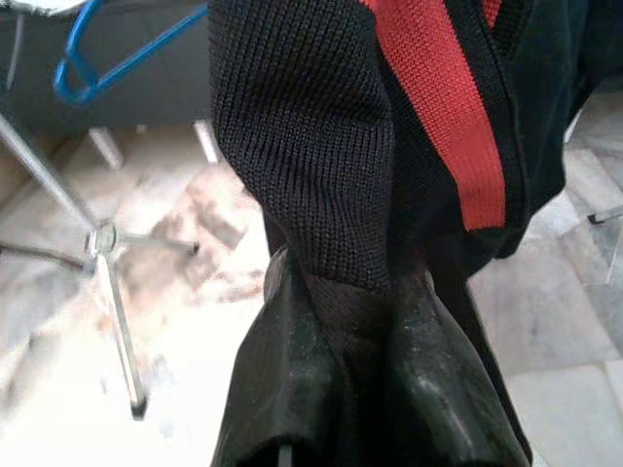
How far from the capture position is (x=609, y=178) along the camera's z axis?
1.022 m

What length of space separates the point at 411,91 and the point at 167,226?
46.38 inches

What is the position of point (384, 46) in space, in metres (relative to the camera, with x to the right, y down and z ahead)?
(0.014, -0.037, 0.077)

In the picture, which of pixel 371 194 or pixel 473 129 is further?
pixel 473 129

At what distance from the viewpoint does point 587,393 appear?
0.717 metres

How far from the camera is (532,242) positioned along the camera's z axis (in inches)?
36.76

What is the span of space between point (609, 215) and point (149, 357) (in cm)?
113.1

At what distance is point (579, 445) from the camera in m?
0.665

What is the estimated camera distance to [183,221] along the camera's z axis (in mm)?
1170

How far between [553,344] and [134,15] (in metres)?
1.143

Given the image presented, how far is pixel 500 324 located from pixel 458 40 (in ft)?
2.812

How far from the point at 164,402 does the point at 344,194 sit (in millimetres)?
886

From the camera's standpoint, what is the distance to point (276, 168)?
6.4cm

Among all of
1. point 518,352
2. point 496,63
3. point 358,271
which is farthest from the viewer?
point 518,352

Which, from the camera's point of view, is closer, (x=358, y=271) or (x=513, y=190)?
(x=358, y=271)

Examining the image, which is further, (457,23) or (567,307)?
(567,307)

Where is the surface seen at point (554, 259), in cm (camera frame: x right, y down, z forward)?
(54.8, 6.0, 89.8)

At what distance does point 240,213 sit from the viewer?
3.784ft

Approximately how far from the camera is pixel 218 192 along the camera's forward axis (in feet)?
4.044

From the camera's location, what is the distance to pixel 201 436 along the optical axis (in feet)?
2.480

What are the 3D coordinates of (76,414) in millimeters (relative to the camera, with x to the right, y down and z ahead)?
(-500, 382, 822)

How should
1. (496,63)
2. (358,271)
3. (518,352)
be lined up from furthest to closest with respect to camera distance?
(518,352)
(496,63)
(358,271)

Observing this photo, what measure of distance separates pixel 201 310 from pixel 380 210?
94.4 centimetres
